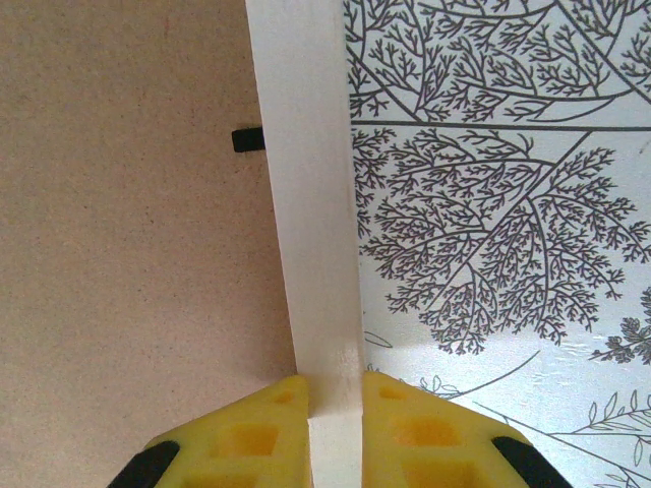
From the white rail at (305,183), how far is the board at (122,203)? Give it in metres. About 0.047 metres apart.
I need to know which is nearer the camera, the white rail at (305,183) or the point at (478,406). The white rail at (305,183) sits closer.
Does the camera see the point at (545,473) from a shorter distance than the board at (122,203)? Yes
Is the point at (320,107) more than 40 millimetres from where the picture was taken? Yes
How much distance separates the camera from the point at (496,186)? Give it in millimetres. Maybe 87 millimetres.
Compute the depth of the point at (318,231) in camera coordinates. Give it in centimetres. 8.4 centimetres.
